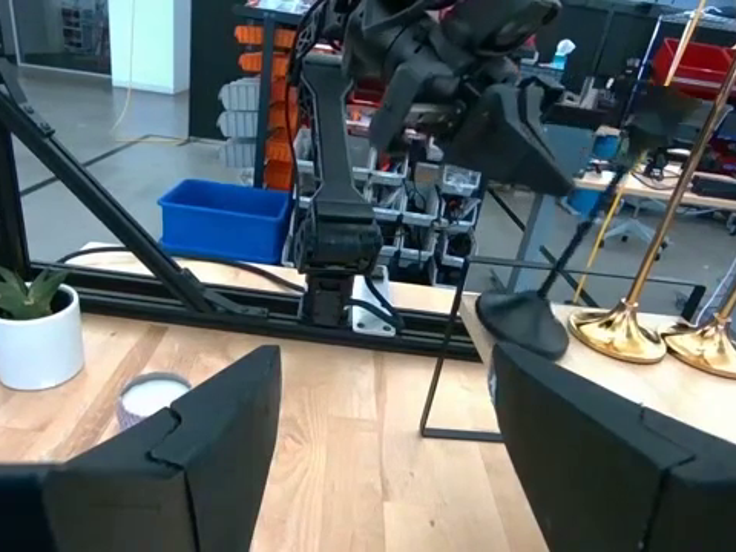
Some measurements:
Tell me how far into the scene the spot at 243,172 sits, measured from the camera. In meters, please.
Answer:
about 2.71 m
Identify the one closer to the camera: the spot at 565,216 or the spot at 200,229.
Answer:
the spot at 200,229
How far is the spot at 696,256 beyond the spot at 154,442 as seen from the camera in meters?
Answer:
about 3.54 m
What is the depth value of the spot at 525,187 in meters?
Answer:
about 0.34 m
